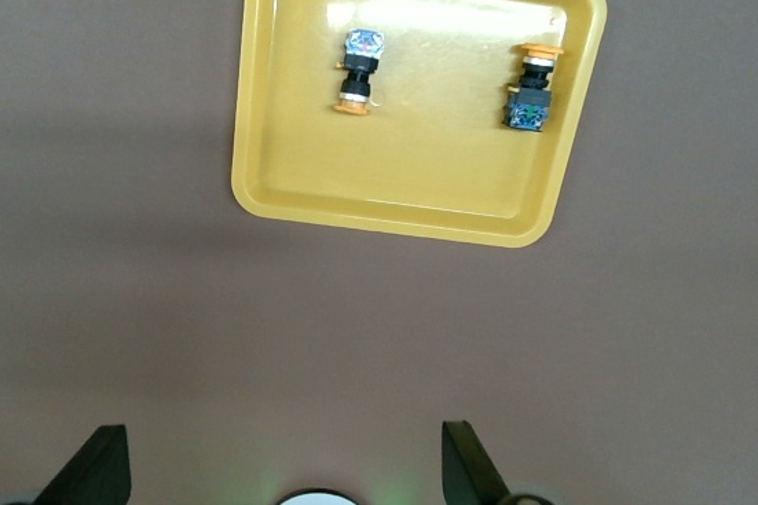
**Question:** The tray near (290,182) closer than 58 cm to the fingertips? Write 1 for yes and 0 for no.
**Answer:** 1

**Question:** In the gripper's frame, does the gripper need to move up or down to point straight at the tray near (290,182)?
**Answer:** up

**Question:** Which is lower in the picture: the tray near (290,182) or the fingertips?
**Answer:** the fingertips

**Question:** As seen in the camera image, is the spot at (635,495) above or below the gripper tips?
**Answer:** below

